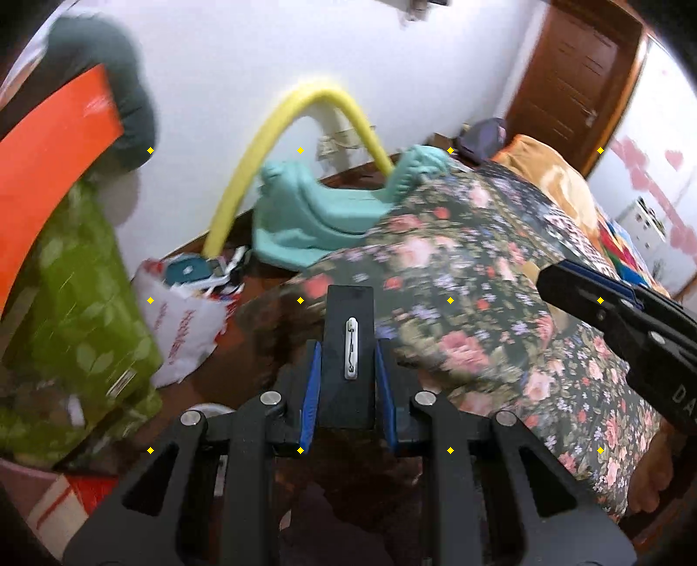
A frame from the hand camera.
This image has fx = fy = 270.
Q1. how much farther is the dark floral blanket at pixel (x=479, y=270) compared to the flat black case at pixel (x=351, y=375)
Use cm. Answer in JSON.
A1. {"result_cm": 22.3}

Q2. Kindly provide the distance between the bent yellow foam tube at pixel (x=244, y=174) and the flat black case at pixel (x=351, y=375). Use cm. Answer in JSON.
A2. {"result_cm": 78.4}

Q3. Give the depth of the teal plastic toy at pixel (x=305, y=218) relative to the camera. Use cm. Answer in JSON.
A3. {"result_cm": 73.9}

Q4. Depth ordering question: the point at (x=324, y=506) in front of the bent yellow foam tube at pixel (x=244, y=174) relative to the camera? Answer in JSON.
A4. {"result": true}

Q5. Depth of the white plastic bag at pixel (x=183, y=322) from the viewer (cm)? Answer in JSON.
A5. {"result_cm": 53.9}

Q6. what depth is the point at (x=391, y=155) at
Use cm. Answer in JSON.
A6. {"result_cm": 135.6}

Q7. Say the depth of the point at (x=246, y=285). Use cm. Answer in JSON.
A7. {"result_cm": 81.5}

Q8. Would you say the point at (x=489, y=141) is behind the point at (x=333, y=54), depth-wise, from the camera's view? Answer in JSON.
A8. {"result": true}

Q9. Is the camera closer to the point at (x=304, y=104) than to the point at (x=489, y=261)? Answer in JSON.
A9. {"result": false}

